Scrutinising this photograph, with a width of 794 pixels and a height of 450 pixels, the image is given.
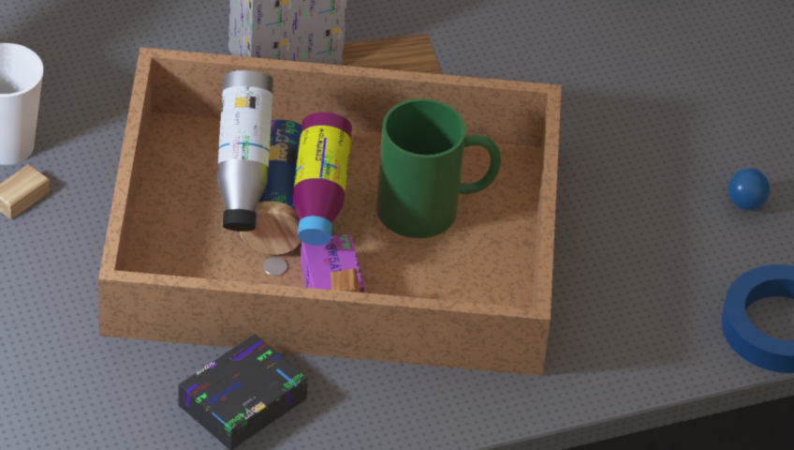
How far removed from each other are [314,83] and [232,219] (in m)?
0.207

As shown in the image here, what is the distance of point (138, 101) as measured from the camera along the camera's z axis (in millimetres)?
3013

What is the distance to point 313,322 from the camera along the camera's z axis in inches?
113.31

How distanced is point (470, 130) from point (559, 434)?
365 mm

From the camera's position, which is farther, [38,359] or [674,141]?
[674,141]

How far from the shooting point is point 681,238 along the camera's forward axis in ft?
9.962

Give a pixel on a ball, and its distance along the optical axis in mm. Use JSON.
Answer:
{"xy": [748, 188], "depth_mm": 3039}

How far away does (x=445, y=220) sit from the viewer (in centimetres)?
300.9

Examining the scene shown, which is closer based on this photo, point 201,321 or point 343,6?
point 201,321

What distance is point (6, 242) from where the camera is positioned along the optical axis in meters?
2.982

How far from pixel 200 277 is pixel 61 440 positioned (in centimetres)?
22.6

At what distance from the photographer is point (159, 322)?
289.2 centimetres

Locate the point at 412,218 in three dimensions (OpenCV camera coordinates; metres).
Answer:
(0.014, -0.006, 2.994)

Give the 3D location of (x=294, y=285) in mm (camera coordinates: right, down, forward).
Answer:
(-94, 55, 2962)

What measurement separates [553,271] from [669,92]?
0.899ft

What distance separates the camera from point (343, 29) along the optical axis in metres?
3.132

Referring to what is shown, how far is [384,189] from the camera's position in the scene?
2993 mm
